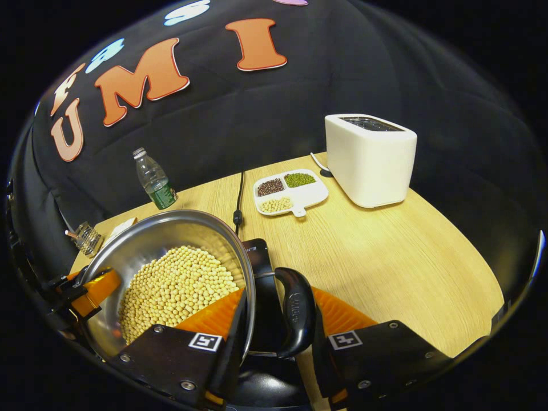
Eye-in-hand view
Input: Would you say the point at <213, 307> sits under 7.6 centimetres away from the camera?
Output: nope
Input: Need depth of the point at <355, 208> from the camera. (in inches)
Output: The point at <355, 208> lies at roughly 12.2 inches from the camera.
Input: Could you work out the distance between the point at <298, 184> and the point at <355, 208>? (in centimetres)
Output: The segment joining the point at <298, 184> and the point at <355, 208> has a length of 14.0 centimetres.
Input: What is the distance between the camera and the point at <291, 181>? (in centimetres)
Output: The distance from the camera to the point at <291, 181> is 41.7 centimetres.
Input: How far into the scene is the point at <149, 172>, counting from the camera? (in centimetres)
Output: The point at <149, 172> appears at a camera distance of 33.2 centimetres.
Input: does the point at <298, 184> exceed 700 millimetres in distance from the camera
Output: nope
